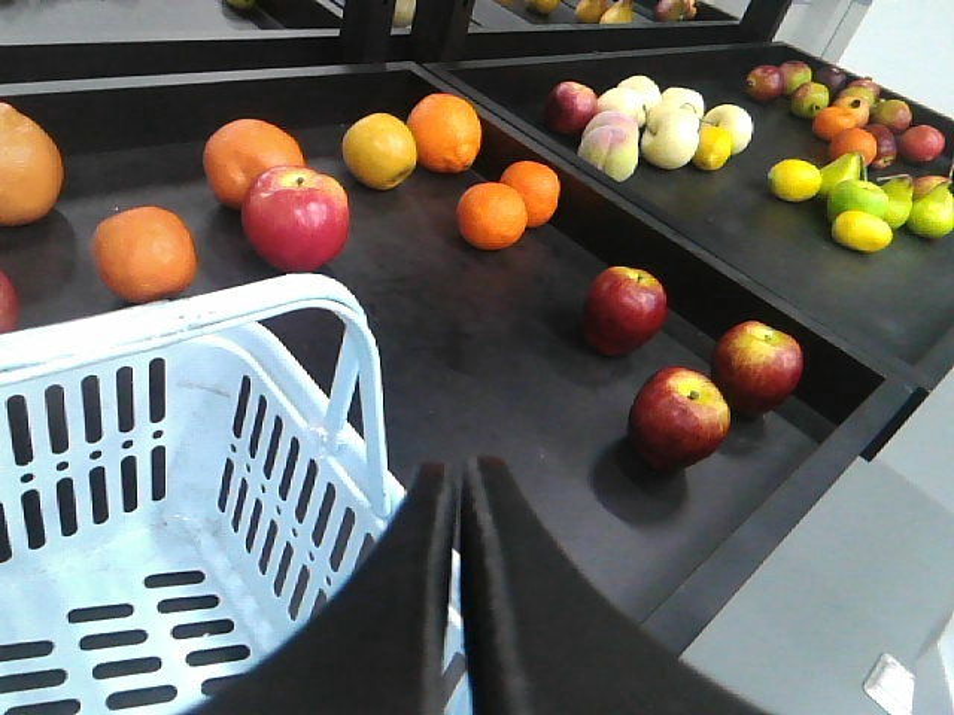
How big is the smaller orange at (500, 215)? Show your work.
True span ≈ 7.4 cm
Edge pixels: (456, 215), (526, 215)
Apparent span = 526 - 456 = 70 px
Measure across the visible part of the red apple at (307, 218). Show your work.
True span ≈ 9.2 cm
Edge pixels: (242, 218), (348, 218)
Apparent span = 348 - 242 = 106 px
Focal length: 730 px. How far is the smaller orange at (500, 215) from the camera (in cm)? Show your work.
Distance from the camera = focal length * true span / apparent span = 730 * 7.4 / 70 = 77.2 cm
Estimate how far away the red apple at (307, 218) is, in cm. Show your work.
Distance from the camera = focal length * true span / apparent span = 730 * 9.2 / 106 = 63.4 cm
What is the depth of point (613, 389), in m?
0.675
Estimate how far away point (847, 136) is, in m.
1.316
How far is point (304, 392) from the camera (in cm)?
36.8
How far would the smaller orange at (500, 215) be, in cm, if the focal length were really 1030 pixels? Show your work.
Distance from the camera = focal length * true span / apparent span = 1030 * 7.4 / 70 = 108.9 cm
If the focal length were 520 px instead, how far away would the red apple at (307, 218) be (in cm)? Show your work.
Distance from the camera = focal length * true span / apparent span = 520 * 9.2 / 106 = 45.1 cm
